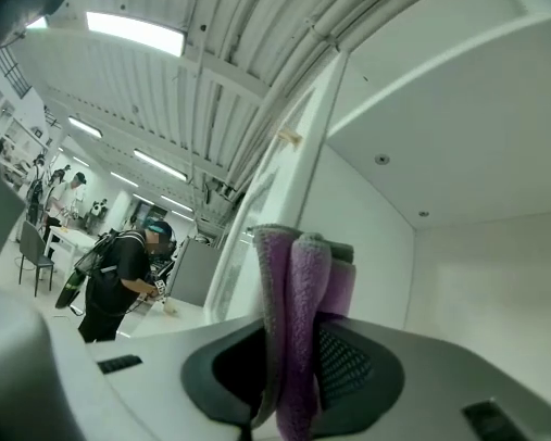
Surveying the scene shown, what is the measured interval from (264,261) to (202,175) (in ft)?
13.11

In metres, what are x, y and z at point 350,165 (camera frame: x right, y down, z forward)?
(0.085, -0.065, 0.174)

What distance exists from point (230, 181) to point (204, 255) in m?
1.23

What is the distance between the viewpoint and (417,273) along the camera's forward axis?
0.672 feet

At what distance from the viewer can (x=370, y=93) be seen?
0.24 m

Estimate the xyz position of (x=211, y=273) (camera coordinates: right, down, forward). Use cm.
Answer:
(-93.9, 74.9, 224.9)

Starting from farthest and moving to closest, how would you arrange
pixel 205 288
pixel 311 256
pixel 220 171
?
1. pixel 220 171
2. pixel 205 288
3. pixel 311 256

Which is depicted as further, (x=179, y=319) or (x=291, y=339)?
(x=179, y=319)

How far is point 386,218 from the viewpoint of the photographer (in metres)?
0.19

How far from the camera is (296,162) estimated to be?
0.15 metres

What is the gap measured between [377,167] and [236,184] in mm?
2621

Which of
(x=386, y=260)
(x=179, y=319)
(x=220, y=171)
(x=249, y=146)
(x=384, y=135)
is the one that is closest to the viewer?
(x=384, y=135)

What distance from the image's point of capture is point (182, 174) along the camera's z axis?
3127 mm

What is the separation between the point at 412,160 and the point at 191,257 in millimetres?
2498

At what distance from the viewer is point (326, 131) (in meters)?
0.16

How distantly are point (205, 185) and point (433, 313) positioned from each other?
4.07m

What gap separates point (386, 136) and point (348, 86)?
0.17 m

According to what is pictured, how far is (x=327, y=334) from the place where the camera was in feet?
0.24

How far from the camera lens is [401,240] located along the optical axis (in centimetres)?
20.7

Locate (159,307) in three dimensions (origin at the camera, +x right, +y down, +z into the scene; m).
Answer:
(-1.251, 0.893, 1.427)

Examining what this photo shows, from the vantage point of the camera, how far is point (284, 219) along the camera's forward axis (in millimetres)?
128

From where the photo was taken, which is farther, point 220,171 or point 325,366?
point 220,171

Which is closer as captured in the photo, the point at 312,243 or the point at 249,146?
the point at 312,243
